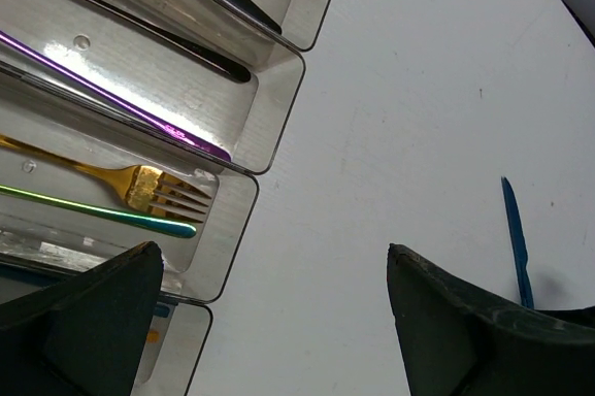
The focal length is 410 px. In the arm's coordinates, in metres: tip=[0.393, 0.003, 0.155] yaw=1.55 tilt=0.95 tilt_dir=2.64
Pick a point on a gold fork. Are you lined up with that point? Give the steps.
Gold fork: at (152, 192)
Going straight down, the gripper lands at: (166, 219)
Error right in the image ≈ -0.010 m
Error up in the image ≈ 0.018 m
Image right, in the arm's axes = (cos(yaw), sin(yaw)) = (cos(1.55), sin(1.55)) = (0.021, 1.000)
Image up, in the arm's axes = (-sin(yaw), cos(yaw)) = (-1.000, 0.021)
Move = error right × image right + error up × image up = -0.010 × (0.021, 1.000) + 0.018 × (-1.000, 0.021) = (-0.018, -0.010) m
Target = tip + move = (0.393, 0.003) + (-0.018, -0.010) = (0.375, -0.007) m
Length of the move = √((-0.018)² + (-0.010)²) = 0.021 m
Lined up (within 0.02 m)? 0.021 ≥ 0.02, so no
